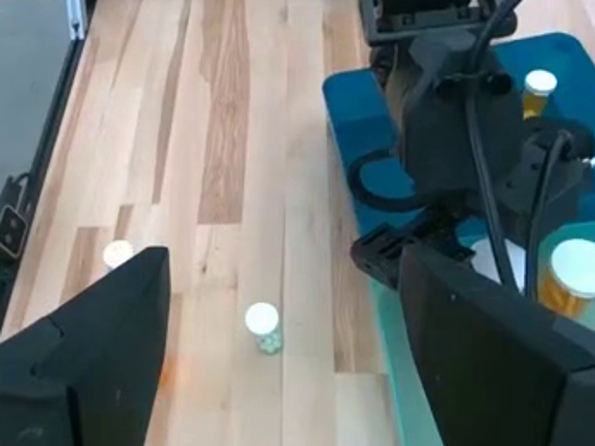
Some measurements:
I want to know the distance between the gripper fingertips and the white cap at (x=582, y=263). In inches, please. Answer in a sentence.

The white cap at (x=582, y=263) is 16.1 in away.

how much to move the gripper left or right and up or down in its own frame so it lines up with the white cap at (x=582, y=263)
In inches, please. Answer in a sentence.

Go 10.1 in right and 6.1 in down.

